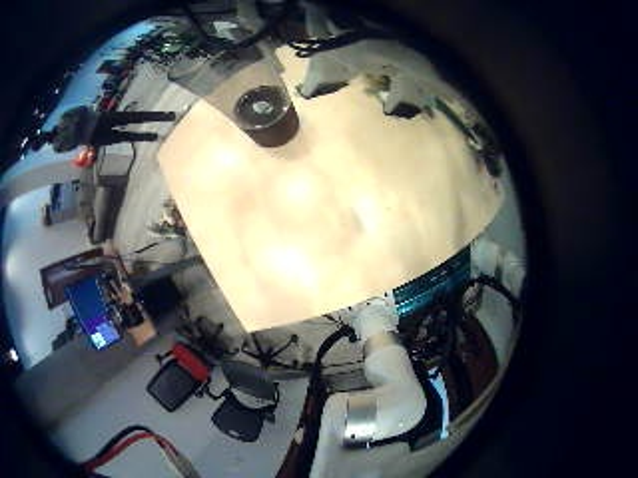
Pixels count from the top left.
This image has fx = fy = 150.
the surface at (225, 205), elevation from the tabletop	0 millimeters
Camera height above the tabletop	341 millimeters
